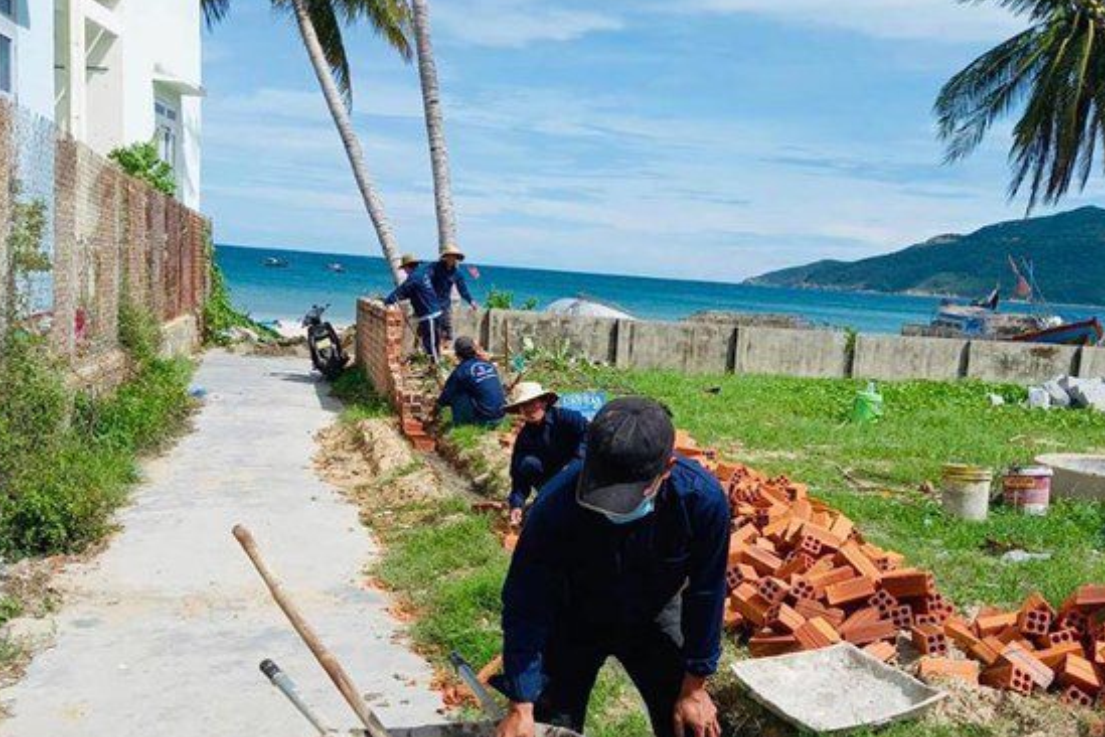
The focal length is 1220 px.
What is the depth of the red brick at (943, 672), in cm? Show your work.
Edge pixels: (915, 668), (979, 675)
Real size ≈ 29.6 cm
Size in pixels = √((979 - 915)² + (675 - 668)²) = 64 px
Distance = focal length × real size / size in pixels = 1220 × 29.6 / 64 = 564.2 cm
